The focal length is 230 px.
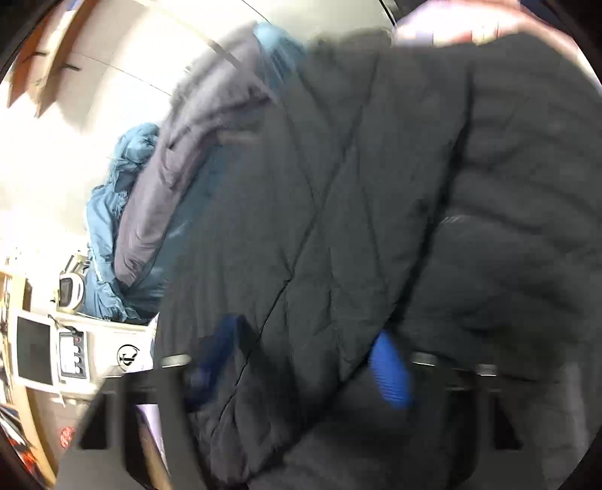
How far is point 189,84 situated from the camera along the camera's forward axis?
0.324 m

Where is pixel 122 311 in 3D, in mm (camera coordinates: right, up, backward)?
(-891, -295, -874)

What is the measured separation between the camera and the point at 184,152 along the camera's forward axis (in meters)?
0.429

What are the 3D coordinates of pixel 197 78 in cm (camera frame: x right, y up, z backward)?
(-19.7, 33.1, -31.5)

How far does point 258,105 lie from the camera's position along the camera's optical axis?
40.2 centimetres

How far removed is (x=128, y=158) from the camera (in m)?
0.843

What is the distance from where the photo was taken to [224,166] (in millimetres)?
514

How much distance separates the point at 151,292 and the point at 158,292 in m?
0.042

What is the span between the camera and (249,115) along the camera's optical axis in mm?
416

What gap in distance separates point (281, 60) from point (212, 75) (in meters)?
0.152

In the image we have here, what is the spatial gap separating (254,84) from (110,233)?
1151 millimetres

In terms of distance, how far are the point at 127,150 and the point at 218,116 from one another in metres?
0.836

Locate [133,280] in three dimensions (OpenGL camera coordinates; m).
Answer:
(-0.832, -0.139, -0.919)

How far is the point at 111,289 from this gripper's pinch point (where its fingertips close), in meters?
1.225

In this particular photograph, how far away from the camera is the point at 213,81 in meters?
0.320

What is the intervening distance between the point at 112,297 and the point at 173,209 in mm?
736

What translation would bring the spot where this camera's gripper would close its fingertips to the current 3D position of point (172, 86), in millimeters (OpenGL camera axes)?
(-655, 887, -685)

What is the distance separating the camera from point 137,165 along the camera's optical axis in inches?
35.15

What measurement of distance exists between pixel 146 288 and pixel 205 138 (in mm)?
979

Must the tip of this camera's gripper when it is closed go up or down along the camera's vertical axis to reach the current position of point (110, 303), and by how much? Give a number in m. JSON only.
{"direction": "down", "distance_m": 0.225}

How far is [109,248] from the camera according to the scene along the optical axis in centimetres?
92.3
